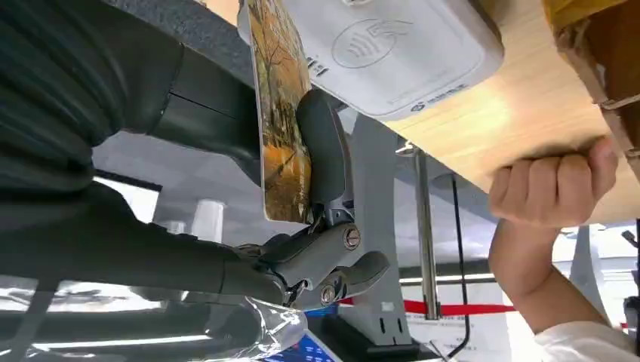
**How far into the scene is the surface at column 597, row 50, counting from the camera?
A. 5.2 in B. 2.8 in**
A. 5.2 in

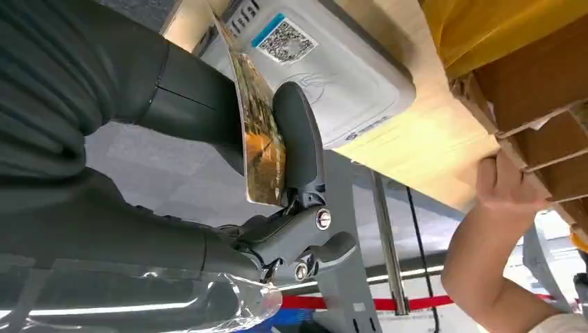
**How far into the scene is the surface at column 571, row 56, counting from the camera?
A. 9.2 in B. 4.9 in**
B. 4.9 in

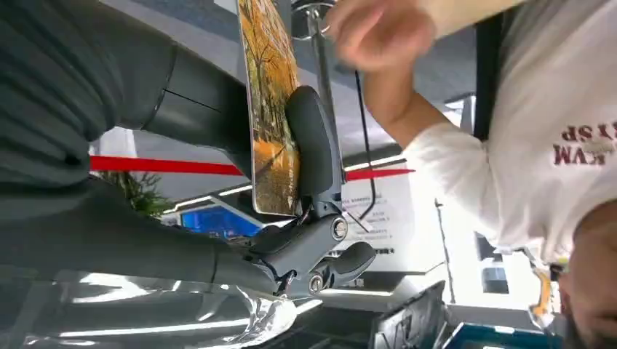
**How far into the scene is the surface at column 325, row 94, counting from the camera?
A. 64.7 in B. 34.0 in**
A. 64.7 in

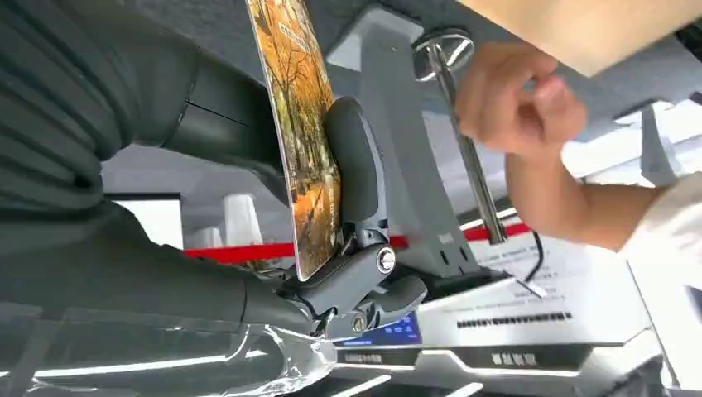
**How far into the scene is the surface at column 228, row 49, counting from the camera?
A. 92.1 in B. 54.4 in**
B. 54.4 in

